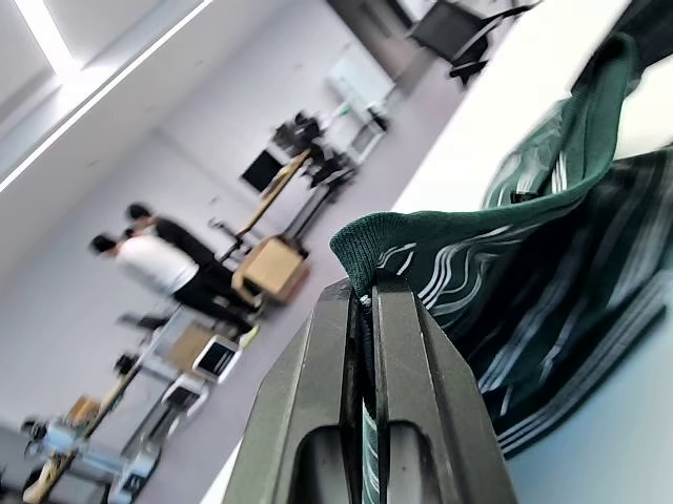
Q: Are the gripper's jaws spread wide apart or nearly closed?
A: The gripper's jaws are nearly closed, with fabric pinched between their tips.
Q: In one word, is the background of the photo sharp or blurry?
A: Blurry
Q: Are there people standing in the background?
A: Yes, two people are standing in the background.
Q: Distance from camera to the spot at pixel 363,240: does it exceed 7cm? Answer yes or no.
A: Yes
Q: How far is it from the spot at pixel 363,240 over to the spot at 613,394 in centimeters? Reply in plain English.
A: Straight-line distance, the spot at pixel 363,240 to the spot at 613,394: 18.8cm.
